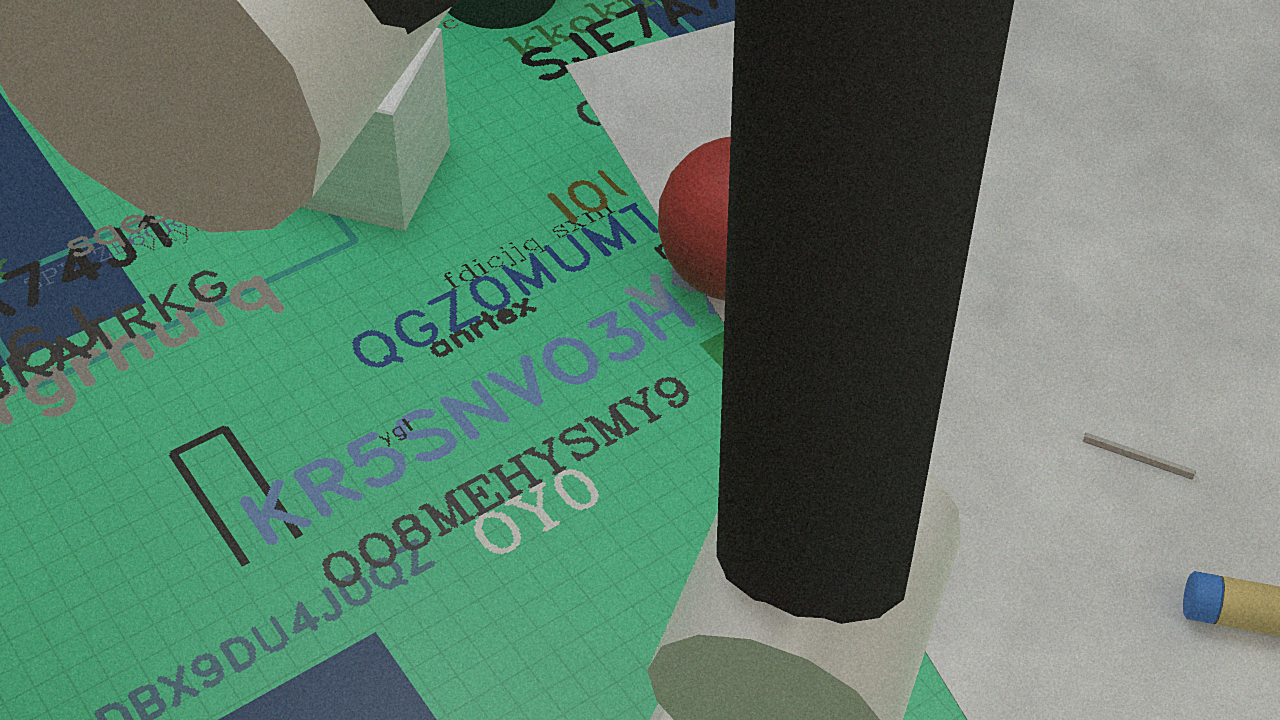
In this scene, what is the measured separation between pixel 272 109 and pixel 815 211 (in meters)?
0.109

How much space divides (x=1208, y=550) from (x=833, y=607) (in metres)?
0.276

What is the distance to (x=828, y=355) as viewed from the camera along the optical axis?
37.3 centimetres

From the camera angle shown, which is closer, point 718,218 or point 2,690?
point 2,690

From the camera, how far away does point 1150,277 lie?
75.7cm

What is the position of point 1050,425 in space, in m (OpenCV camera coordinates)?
(0.165, 0.026, 0.703)

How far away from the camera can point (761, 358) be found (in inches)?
15.19

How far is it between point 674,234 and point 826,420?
1.071 ft

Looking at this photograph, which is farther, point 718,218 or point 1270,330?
point 1270,330

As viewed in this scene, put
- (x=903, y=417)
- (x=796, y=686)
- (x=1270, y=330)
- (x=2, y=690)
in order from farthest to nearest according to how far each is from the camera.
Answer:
1. (x=1270, y=330)
2. (x=2, y=690)
3. (x=796, y=686)
4. (x=903, y=417)

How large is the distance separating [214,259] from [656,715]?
0.299 meters

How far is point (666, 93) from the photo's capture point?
824 mm

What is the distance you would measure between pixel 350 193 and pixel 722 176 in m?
0.166

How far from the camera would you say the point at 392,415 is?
2.289 feet

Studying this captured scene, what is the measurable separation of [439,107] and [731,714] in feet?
1.229

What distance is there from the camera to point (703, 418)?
2.301 ft

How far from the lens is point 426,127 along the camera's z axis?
0.757 meters

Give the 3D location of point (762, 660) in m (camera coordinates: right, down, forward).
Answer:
(0.032, 0.077, 0.451)

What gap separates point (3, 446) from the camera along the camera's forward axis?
682 millimetres

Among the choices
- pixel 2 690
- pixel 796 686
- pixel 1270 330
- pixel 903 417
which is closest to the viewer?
pixel 903 417

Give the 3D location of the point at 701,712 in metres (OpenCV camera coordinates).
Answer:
(0.017, 0.097, 0.483)

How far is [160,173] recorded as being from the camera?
31.9 centimetres
